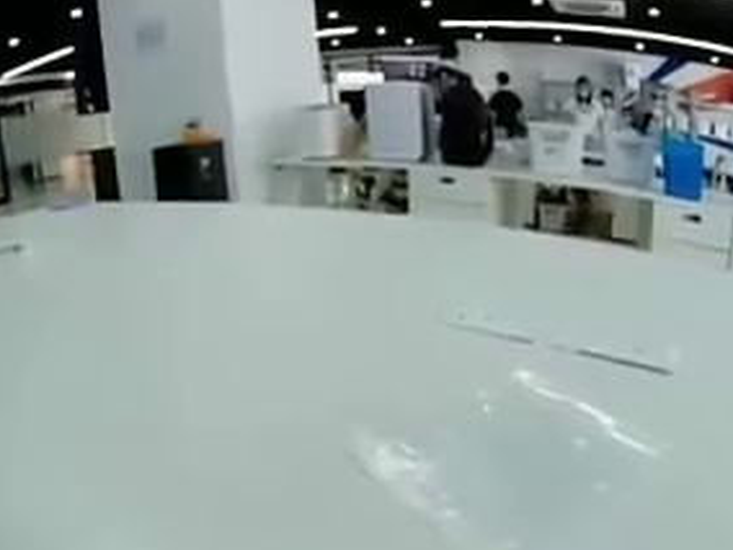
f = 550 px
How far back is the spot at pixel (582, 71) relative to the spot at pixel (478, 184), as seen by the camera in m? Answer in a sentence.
Behind the spot at pixel (478, 184), at a greater camera distance, sits the spot at pixel (582, 71), by 3.7 meters.
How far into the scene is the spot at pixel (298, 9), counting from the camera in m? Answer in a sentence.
The estimated depth of the spot at pixel (298, 9) from the camera is 3.4 meters.
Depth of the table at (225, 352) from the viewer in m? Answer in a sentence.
Looking through the camera, the table at (225, 352) is about 0.6 meters away.
